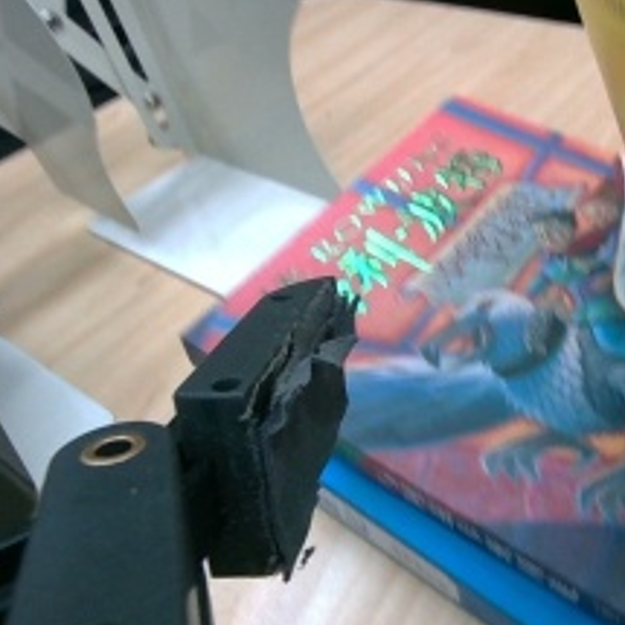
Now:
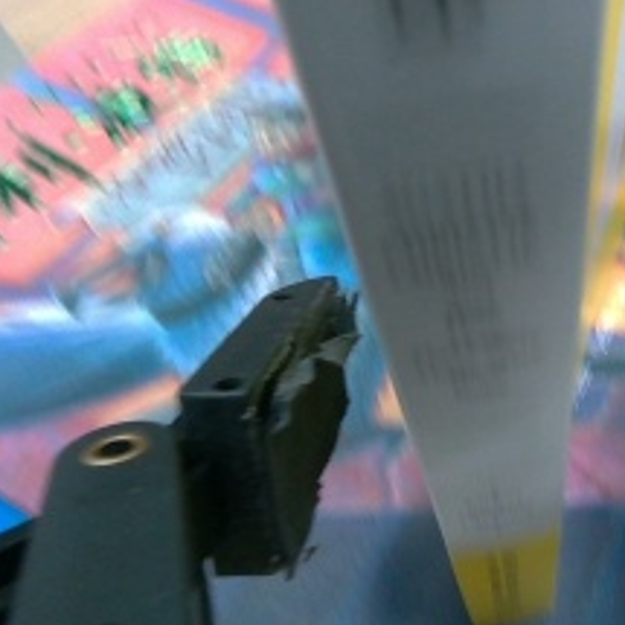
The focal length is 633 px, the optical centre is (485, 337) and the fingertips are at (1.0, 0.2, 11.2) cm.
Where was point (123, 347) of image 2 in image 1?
[476, 393]
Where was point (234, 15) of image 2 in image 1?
[506, 135]
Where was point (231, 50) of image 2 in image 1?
[508, 163]
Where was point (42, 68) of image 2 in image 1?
[370, 177]
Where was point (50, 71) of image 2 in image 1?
[376, 179]
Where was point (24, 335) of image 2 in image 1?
[402, 379]
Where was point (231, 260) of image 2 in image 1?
[541, 332]
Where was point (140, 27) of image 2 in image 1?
[437, 145]
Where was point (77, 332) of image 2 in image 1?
[438, 379]
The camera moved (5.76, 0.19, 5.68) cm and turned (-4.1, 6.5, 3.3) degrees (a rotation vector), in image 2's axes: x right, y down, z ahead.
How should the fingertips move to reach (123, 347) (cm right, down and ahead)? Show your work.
Same point in image 1: (476, 393)
Lens distortion: small
Without the rotation = (476, 393) rotated by (4.1, -6.5, -3.3) degrees = (406, 350)
Disparity in x = 406 - 123 = 283 px
Pixels from centre = 406 - 485 = -79 px
Depth = (focal length * move right - pixels from centre * move ahead) / disparity = (633 * 5.76 - (-79) * 5.68) / 283 = (3646.08 - (-448.72)) / 283 = 4094.8 / 283 = 14.5 cm
Right of the camera = (x - centre x) * depth / focal length = (123 - 485) * 14.5 / 633 = -8.3 cm
Down from the camera = (y - centre y) * depth / focal length = (347 - 337) * 14.5 / 633 = 0.2 cm
From the fingertips = (right, down, depth) - fingertips = (-8.3, 0.2, 14.5) - (1.0, 0.2, 11.2) = (-9.3, 0.0, 3.3) cm
Would closing now pinch that exact spot? no
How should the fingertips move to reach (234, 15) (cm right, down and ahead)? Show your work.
Same point in image 1: (506, 135)
Lens distortion: small
Without the rotation = (506, 135) rotated by (4.1, -6.5, -3.3) degrees = (420, 84)
Disparity in x = 420 - 234 = 186 px
Pixels from centre = 420 - 485 = -65 px
Depth = (focal length * move right - pixels from centre * move ahead) / disparity = (633 * 5.76 - (-65) * 5.68) / 186 = (3646.08 - (-369.2)) / 186 = 4015.28 / 186 = 21.6 cm
Right of the camera ≈ -8.7 cm
Down from the camera ≈ -11.1 cm
From the fingertips = (right, down, depth) - fingertips = (-8.7, -11.1, 21.6) - (1.0, 0.2, 11.2) = (-9.7, -11.3, 10.4) cm
Would closing now pinch that exact spot? no
